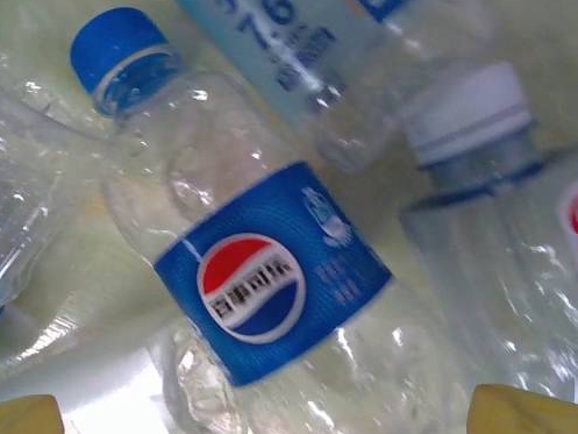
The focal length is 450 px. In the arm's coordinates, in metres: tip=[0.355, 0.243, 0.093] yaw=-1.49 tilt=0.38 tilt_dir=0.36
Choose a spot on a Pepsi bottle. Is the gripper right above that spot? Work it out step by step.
Pepsi bottle: at (265, 292)
Spot straight below the gripper: (271, 376)
Offset right in the image ~ -0.001 m
Offset up in the image ~ 0.021 m
Image right, in the arm's axes = (cos(yaw), sin(yaw)) = (cos(-1.49), sin(-1.49)) = (0.081, -0.997)
Image up, in the arm's axes = (-sin(yaw), cos(yaw)) = (0.997, 0.081)
Move = offset right * image right + offset up * image up = -0.001 * (0.081, -0.997) + 0.021 * (0.997, 0.081) = (0.021, 0.003) m
Goal = tip + move = (0.355, 0.243) + (0.021, 0.003) = (0.376, 0.246) m
Length of the move = sqrt(0.021**2 + 0.003**2) = 0.021 m
Lined up (within 0.02 m)? 0.021 >= 0.02, so no
